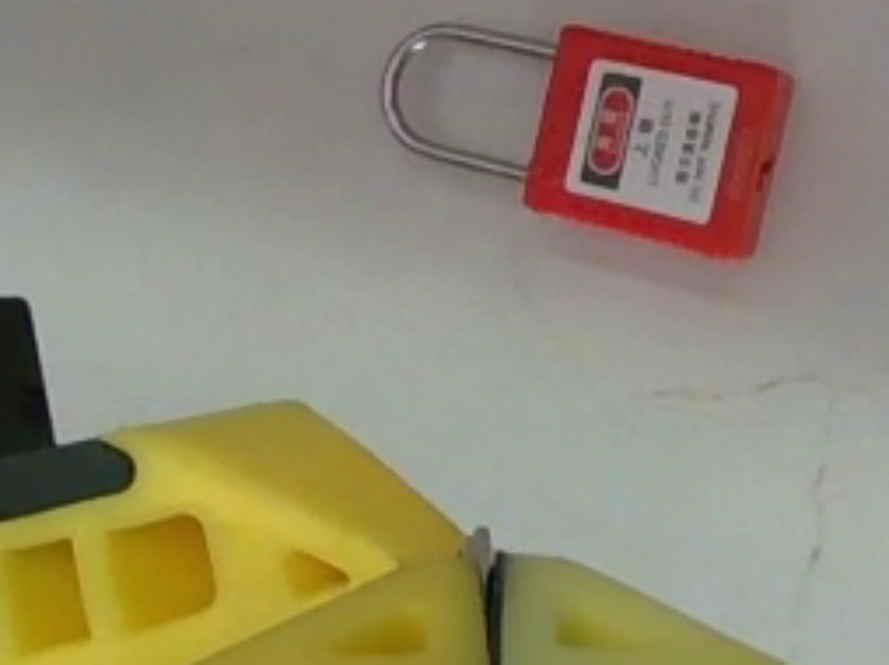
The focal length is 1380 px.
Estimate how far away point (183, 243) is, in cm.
33.4
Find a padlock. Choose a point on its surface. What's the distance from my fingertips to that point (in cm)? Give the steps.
Where the fingertips would meet: at (499, 635), depth ≈ 9.4 cm
Padlock: at (663, 134), depth ≈ 26.9 cm
Ahead = object depth - fingertip depth = 26.9 - 9.4 = 17.5 cm
Right of the fingertips ≈ 3.4 cm
Down from the fingertips ≈ -3.5 cm
Straight-line distance = sqrt(ahead^2 + right^2 + down^2) = sqrt(17.5^2 + 3.4^2 + (-3.5)^2) = 18.2 cm
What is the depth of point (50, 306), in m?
0.348
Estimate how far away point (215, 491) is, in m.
0.139
